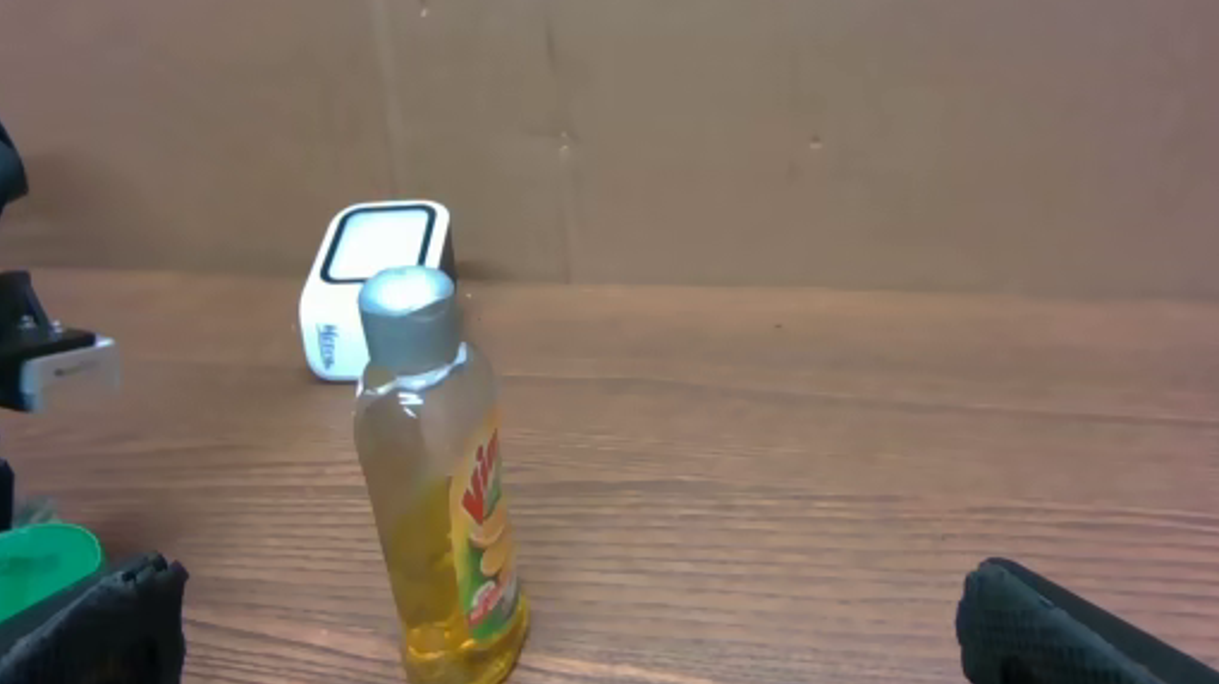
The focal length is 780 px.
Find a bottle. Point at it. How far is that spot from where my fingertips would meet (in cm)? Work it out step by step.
Where the fingertips would meet: pixel (588, 594), depth ≈ 9.5 cm
Bottle: pixel (424, 410), depth ≈ 24.9 cm
Ahead = object depth - fingertip depth = 24.9 - 9.5 = 15.4 cm
Right of the fingertips ≈ -5.3 cm
Down from the fingertips ≈ -0.3 cm
Straight-line distance = sqrt(ahead^2 + right^2 + down^2) = sqrt(15.4^2 + (-5.3)^2 + (-0.3)^2) = 16.3 cm
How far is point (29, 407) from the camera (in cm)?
31.3
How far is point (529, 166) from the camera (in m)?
0.622
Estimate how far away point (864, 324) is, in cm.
54.9
